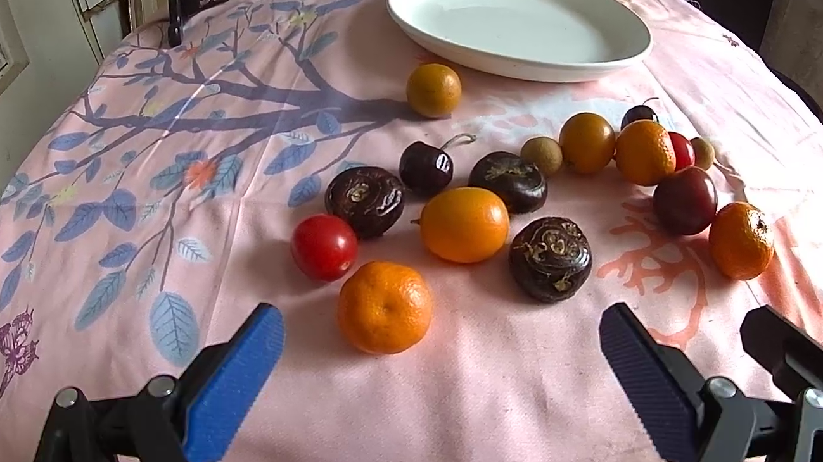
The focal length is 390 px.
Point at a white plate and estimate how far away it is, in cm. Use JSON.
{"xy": [512, 22], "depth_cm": 36.1}
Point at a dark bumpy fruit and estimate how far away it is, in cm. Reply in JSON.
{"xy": [364, 196], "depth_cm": 19.1}
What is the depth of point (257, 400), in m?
0.13
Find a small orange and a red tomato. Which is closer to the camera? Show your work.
Small orange: at (385, 305), depth ~ 14.1 cm
Red tomato: at (322, 245), depth ~ 16.3 cm
Comparison: 14.1 < 16.3
Closer: small orange
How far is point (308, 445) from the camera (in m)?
0.12
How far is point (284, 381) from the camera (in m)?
0.14
